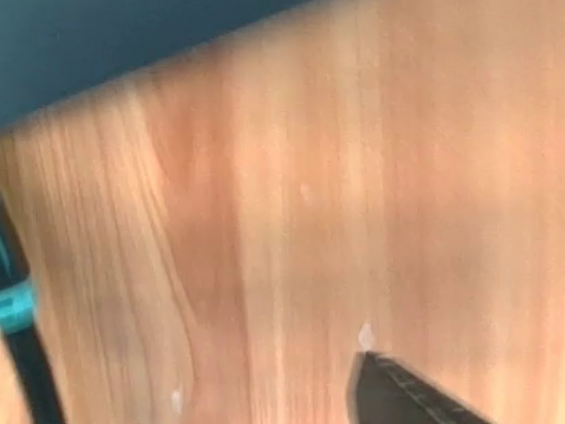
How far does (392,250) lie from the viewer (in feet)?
0.582

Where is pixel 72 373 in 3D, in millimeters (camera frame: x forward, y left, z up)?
(177, 43, -33)

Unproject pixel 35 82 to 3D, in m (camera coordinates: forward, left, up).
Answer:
(0.131, 0.037, 0.019)

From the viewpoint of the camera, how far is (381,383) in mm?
133

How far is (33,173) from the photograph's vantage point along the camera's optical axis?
162 mm

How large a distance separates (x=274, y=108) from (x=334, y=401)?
0.210 feet

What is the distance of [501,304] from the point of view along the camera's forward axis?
18.5 centimetres

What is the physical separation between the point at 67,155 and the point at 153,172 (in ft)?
0.053

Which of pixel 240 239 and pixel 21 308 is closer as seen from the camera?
pixel 21 308

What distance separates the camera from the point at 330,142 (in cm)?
16.8

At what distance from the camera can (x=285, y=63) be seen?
0.530 feet

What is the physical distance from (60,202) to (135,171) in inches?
0.61

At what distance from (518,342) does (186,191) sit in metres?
0.076

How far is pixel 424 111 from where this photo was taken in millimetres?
169

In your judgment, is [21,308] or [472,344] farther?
[472,344]

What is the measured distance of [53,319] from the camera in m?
0.172

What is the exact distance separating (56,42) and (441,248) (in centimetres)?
8.7

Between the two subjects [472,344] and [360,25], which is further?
[472,344]

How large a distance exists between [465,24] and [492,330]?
6.2 cm

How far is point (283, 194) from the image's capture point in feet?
0.559

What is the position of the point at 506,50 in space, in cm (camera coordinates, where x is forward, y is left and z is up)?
(16.7, -3.9, 2.8)
